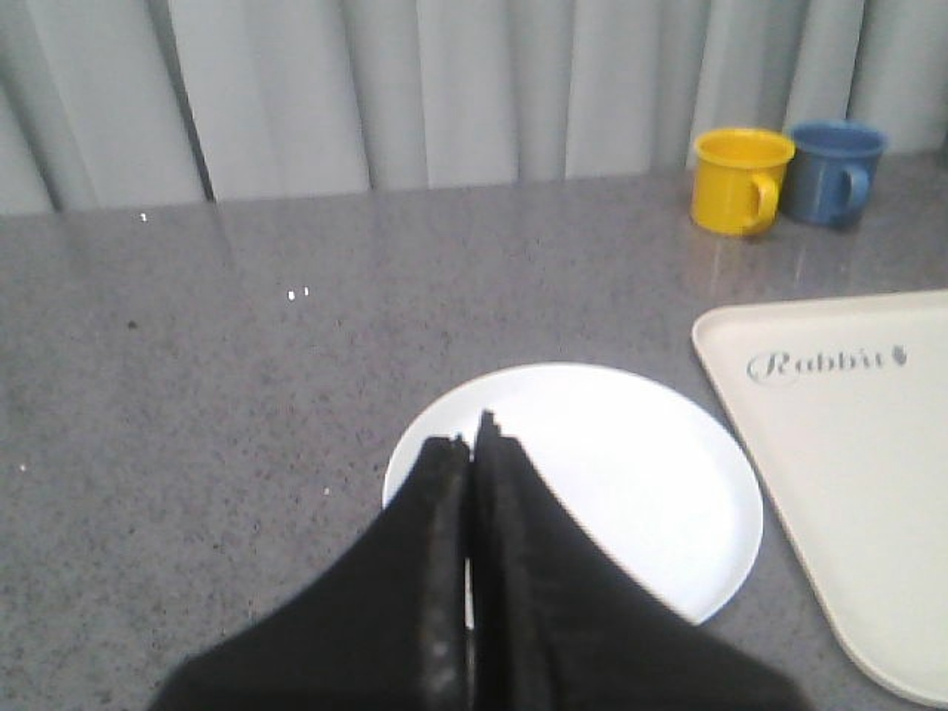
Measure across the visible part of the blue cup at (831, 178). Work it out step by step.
Real span ~ 9.1 cm
Edges: (825, 224), (840, 120)
Span in pixels = sqrt((840 - 825)**2 + (224 - 120)**2) = 105 px
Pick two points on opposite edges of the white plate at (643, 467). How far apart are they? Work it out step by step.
Real span ~ 18.5 cm
Edges: (429, 407), (761, 536)
Span in pixels = sqrt((761 - 429)**2 + (536 - 407)**2) = 356 px
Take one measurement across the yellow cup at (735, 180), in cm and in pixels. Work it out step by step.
Real span ~ 6.6 cm
Edges: (695, 179), (780, 183)
Span in pixels = sqrt((780 - 695)**2 + (183 - 179)**2) = 85 px
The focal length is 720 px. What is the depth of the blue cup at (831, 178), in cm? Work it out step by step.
Depth = focal length * real span / span in pixels = 720 * 9.1 / 105 = 62.4 cm
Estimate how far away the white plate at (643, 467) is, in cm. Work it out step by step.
Depth = focal length * real span / span in pixels = 720 * 18.5 / 356 = 37.4 cm
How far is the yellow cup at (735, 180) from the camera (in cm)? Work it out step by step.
Depth = focal length * real span / span in pixels = 720 * 6.6 / 85 = 55.9 cm
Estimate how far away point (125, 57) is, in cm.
62.7
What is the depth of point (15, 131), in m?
0.66
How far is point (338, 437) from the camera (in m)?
0.43
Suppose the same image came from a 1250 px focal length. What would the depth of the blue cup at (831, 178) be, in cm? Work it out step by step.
Depth = focal length * real span / span in pixels = 1250 * 9.1 / 105 = 108.3 cm
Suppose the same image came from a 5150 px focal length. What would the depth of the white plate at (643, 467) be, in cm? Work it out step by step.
Depth = focal length * real span / span in pixels = 5150 * 18.5 / 356 = 267.6 cm
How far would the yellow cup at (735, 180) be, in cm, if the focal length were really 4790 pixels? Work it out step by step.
Depth = focal length * real span / span in pixels = 4790 * 6.6 / 85 = 371.9 cm
